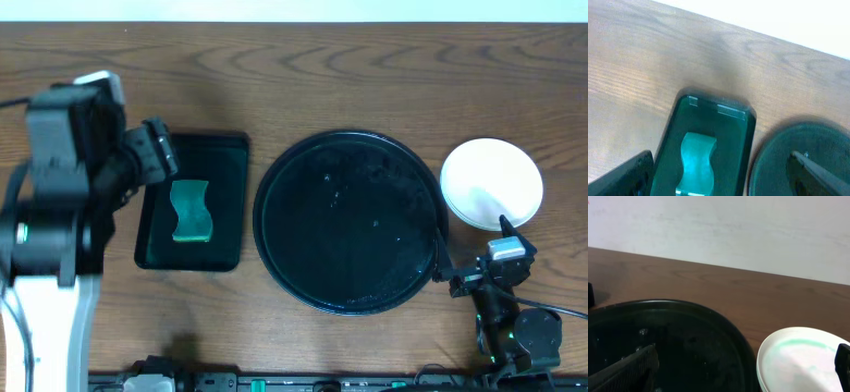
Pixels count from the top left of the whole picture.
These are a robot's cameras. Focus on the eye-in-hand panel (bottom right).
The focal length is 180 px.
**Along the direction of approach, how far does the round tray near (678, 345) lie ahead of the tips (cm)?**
17.3 cm

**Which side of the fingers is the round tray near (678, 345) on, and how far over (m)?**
left: 0.113 m

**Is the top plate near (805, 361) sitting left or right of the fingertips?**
right

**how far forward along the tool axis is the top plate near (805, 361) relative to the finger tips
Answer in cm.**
15.2 cm

